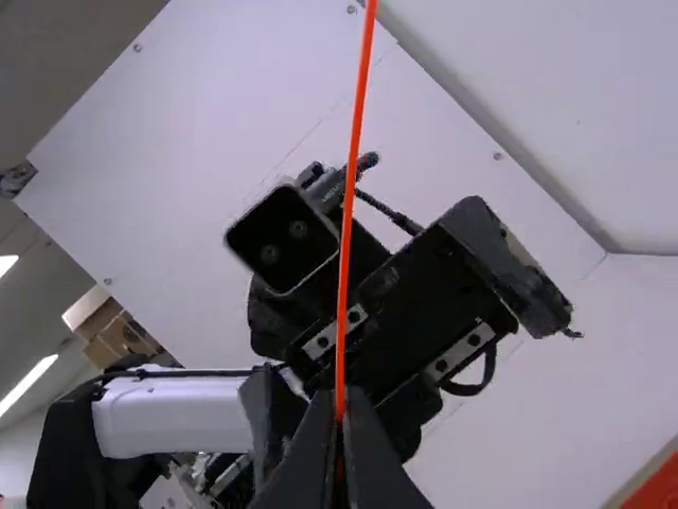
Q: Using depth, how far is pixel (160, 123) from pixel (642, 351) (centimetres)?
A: The distance of pixel (160, 123) from pixel (642, 351) is about 91.2 cm.
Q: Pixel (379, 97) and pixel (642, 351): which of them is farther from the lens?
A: Of pixel (379, 97) and pixel (642, 351), the more remote from the camera is pixel (379, 97).
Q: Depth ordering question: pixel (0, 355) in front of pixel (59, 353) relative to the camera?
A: yes
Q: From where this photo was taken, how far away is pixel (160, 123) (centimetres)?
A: The distance between the camera and pixel (160, 123) comes out to 82.1 cm.
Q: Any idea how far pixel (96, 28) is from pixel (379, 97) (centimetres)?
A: Taking depth into account, pixel (96, 28) and pixel (379, 97) are 166.9 cm apart.
